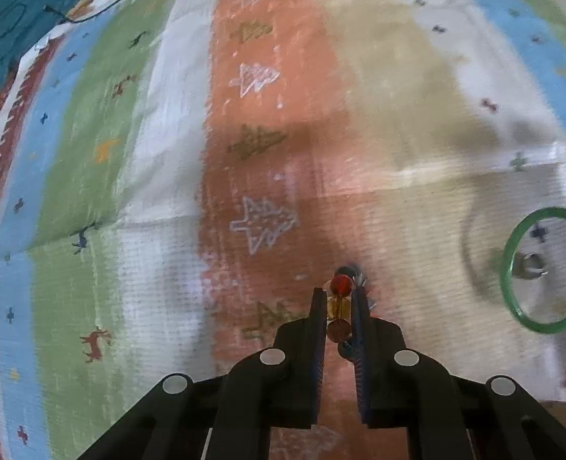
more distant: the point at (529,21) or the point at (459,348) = point at (529,21)
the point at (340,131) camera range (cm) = 21.2
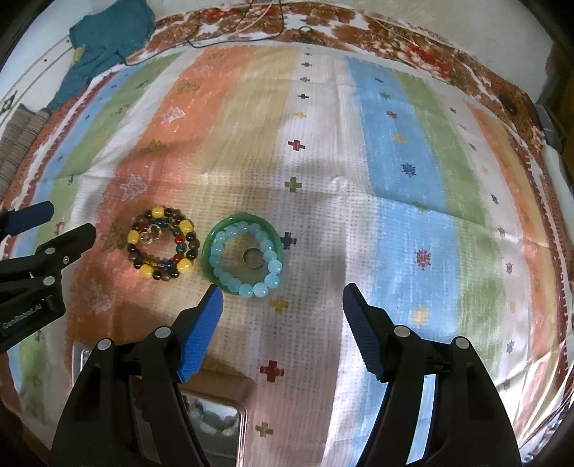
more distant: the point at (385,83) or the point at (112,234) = point at (385,83)
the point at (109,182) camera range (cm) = 21.0
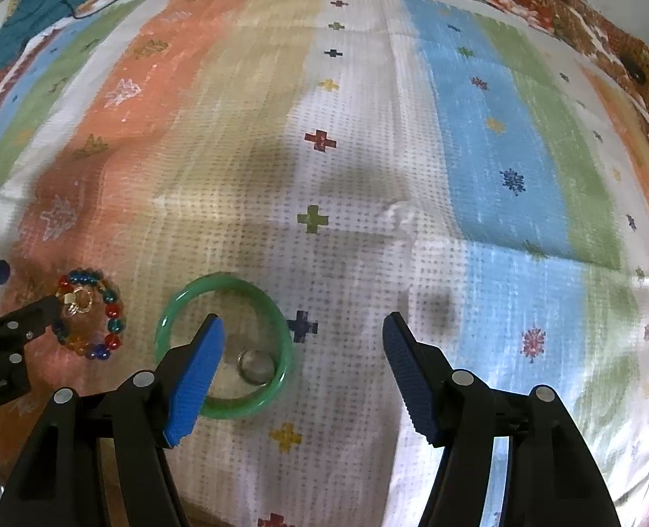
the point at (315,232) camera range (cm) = 15.7
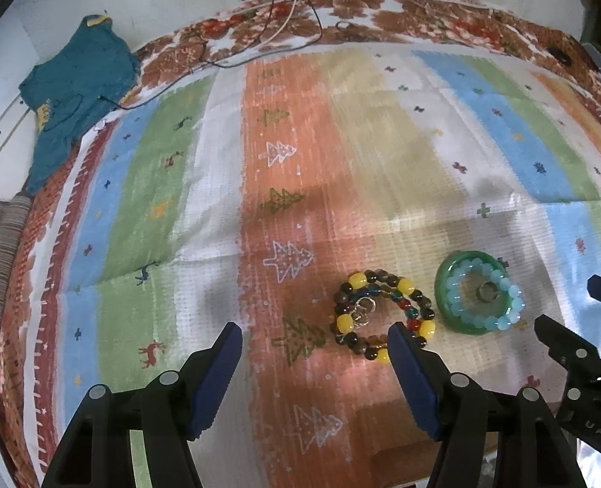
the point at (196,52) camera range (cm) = 48.5
